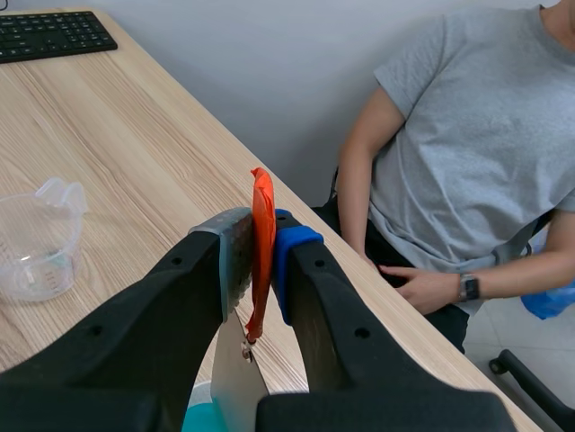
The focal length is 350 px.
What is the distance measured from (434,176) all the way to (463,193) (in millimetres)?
64

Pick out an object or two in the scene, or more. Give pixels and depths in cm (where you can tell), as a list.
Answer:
- thin orange strip [261,202]
- grey T-shirt [467,153]: 69.2 cm
- pale wooden desk [118,153]: 53.5 cm

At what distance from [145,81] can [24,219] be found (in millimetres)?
374

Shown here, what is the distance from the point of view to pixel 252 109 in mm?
967

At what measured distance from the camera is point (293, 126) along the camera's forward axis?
1014 millimetres

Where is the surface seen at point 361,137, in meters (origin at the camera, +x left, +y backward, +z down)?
(-0.157, -0.803, -0.175)

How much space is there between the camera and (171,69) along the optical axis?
0.867 metres

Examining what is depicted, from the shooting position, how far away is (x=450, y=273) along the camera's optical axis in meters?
0.726

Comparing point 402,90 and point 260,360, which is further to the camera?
point 402,90

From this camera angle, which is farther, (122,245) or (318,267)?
(122,245)

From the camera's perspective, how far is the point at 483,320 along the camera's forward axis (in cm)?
150.7

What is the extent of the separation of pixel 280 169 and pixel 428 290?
0.634m

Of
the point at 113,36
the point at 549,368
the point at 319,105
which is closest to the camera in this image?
the point at 113,36

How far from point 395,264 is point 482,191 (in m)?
0.225

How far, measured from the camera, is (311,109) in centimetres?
96.9

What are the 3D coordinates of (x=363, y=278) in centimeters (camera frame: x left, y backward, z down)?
(-10.5, -52.5, 9.6)

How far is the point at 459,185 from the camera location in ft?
2.286

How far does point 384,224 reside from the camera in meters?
0.759
